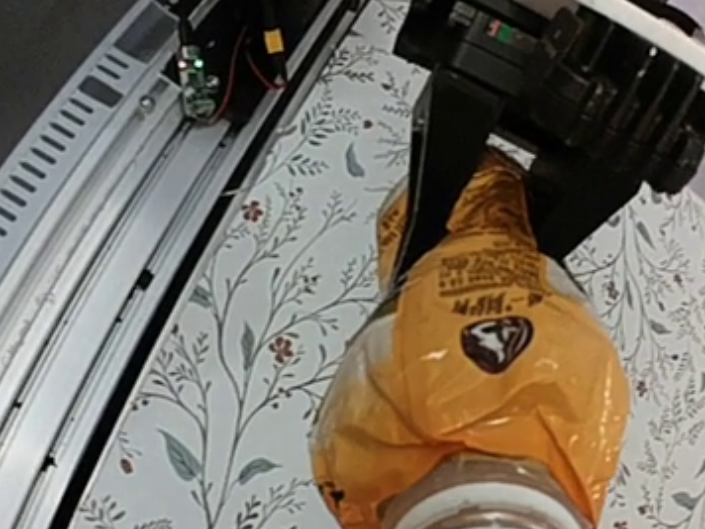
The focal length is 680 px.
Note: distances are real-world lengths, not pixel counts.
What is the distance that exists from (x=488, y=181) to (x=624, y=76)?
0.07 m

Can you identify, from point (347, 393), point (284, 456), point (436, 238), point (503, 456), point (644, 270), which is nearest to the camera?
point (503, 456)

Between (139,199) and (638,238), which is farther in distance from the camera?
(638,238)

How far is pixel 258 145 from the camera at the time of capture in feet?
1.50

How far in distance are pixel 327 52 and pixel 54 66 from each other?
0.692ft

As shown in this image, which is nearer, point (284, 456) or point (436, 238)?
point (436, 238)

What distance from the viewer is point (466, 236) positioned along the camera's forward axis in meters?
0.14

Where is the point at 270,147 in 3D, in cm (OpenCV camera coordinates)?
(-5.7, -8.1, 46.2)

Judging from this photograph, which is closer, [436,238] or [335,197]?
[436,238]

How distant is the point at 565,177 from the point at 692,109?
2.35 inches

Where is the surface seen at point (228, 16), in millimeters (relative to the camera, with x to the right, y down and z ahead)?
(-93, -181, 470)

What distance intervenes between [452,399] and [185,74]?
38.4 cm

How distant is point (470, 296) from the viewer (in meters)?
0.12

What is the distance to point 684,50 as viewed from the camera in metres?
0.12

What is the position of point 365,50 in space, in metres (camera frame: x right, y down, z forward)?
(0.009, -0.174, 0.531)

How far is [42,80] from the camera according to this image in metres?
0.40

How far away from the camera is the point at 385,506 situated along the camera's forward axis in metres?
0.10

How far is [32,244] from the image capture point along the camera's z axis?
0.37m

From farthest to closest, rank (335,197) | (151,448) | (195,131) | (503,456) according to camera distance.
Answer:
(335,197)
(195,131)
(151,448)
(503,456)

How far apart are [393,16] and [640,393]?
39.3 cm

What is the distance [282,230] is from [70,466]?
0.20 m

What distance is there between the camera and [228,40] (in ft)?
1.51

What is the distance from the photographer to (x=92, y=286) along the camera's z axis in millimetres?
378
